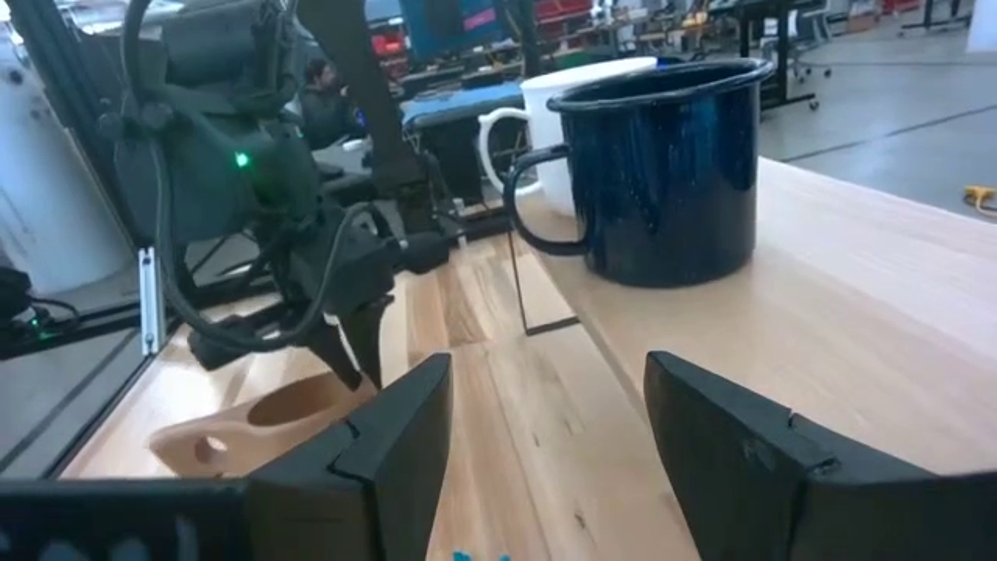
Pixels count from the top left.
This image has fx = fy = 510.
Suppose the white mug seen at x=558, y=195 were placed in the navy mug seen at x=659, y=148's spot. Would it appear larger in the camera image than it does now?

yes

Suppose a radar at the camera lens pinged once. Would the echo off the navy mug seen at x=659, y=148 arrive before the echo off the white mug seen at x=558, y=195?

yes

During a left-to-right gripper sweep in the camera's view, is the navy mug seen at x=659, y=148 reached after or before the gripper's present spot?

after

